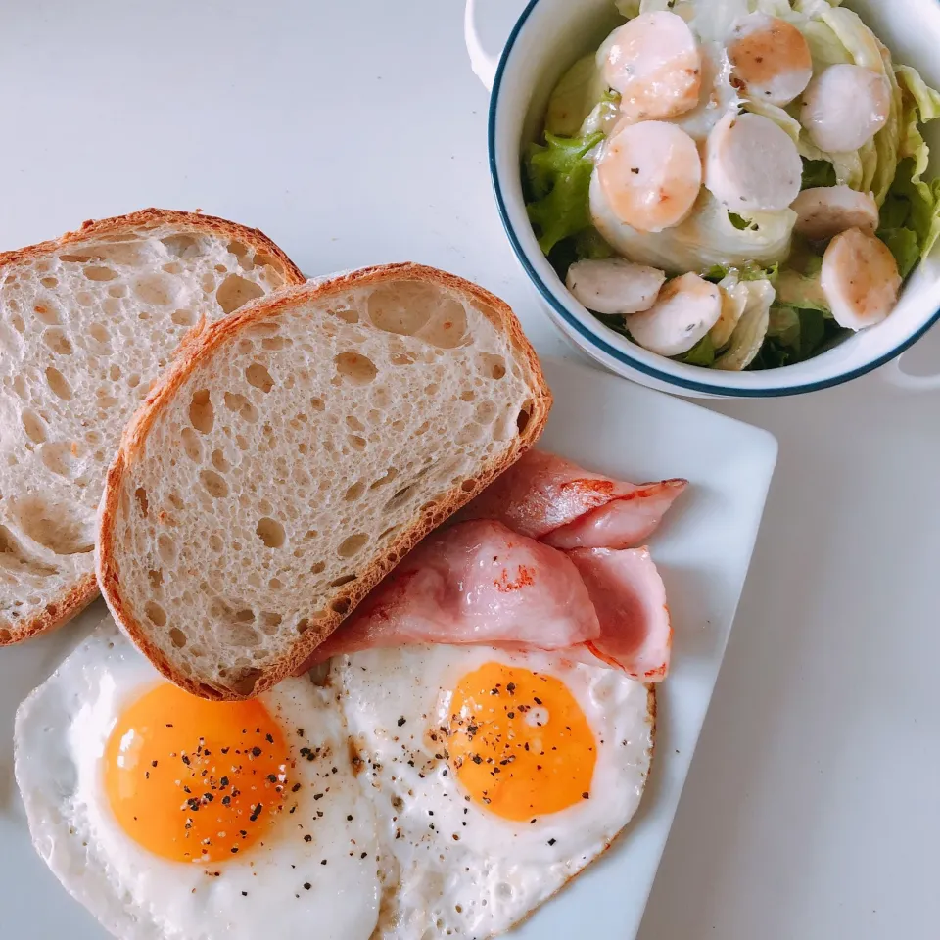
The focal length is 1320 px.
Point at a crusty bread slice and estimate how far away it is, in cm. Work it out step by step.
Pixel: (305, 464)
Endpoints: (124, 629), (493, 296)
Span in pixels = √((493 − 124)² + (629 − 296)²) = 497 px
True span ≈ 11.8 cm
Depth = focal length × true span / span in pixels = 1320 × 11.8 / 497 = 31.3 cm
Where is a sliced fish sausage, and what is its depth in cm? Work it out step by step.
Pixel: (650, 175)
Endpoints: (648, 120), (652, 231)
Span in pixels = √((652 − 648)² + (231 − 120)²) = 111 px
True span ≈ 2.4 cm
Depth = focal length × true span / span in pixels = 1320 × 2.4 / 111 = 28.5 cm
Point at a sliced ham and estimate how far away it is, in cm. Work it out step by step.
Pixel: (533, 575)
Endpoints: (304, 666), (647, 554)
Span in pixels = √((647 − 304)² + (666 − 554)²) = 361 px
True span ≈ 8.8 cm
Depth = focal length × true span / span in pixels = 1320 × 8.8 / 361 = 32.2 cm
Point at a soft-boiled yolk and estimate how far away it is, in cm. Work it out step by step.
Pixel: (194, 774)
Endpoints: (106, 758), (282, 789)
Span in pixels = √((282 − 106)² + (789 − 758)²) = 179 px
True span ≈ 4.3 cm
Depth = focal length × true span / span in pixels = 1320 × 4.3 / 179 = 31.7 cm
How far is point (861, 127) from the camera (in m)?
0.294
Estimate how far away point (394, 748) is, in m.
0.327
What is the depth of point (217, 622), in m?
0.315
